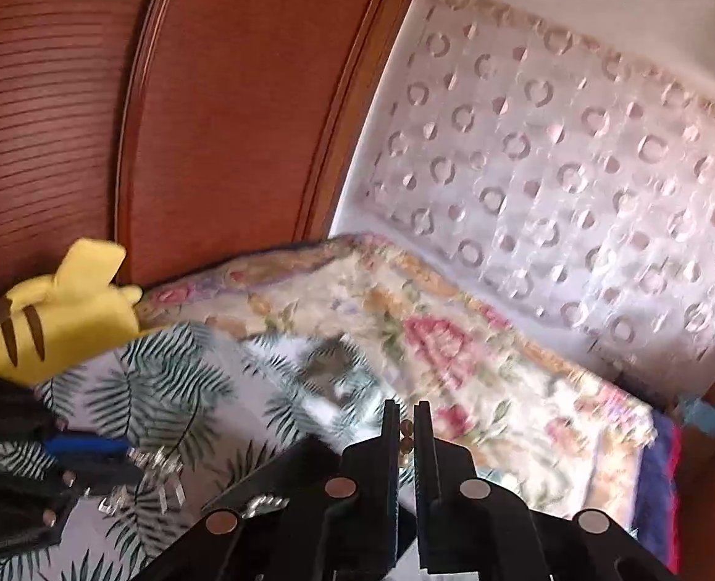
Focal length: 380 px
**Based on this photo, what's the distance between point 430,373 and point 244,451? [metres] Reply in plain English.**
Around 0.695 m, point to point.

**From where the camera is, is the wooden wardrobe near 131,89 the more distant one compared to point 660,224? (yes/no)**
no

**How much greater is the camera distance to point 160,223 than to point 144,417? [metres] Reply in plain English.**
About 0.566 m further away.

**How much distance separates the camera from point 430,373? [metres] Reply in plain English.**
Looks like 0.962 m.

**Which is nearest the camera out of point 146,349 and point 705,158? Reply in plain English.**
Should be point 146,349.

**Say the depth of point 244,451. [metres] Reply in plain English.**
Approximately 0.340 m.

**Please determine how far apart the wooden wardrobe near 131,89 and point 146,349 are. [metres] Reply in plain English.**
About 0.597 m.

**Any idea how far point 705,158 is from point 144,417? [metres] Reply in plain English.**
Around 2.153 m, point to point.

